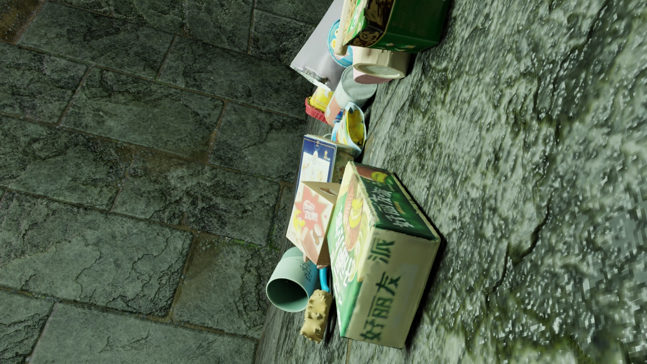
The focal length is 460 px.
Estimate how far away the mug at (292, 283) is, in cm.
88.7
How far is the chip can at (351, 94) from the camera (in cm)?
97.4
